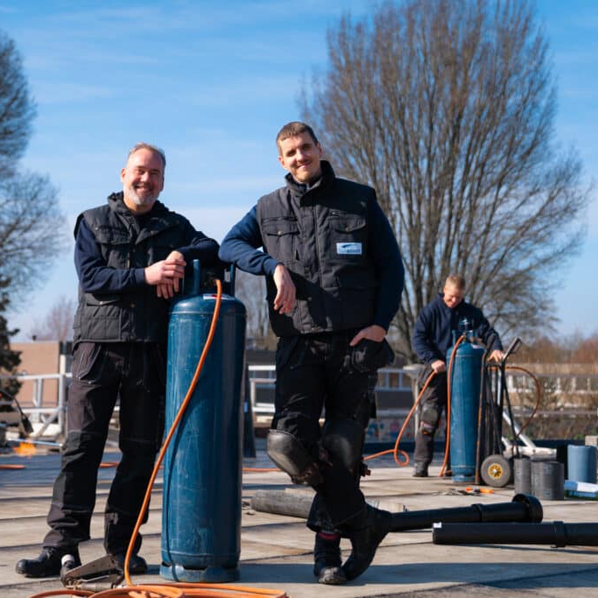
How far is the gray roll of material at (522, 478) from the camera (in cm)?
788.3
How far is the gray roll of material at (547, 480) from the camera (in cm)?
769.1
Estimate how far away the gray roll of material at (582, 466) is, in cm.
850.8
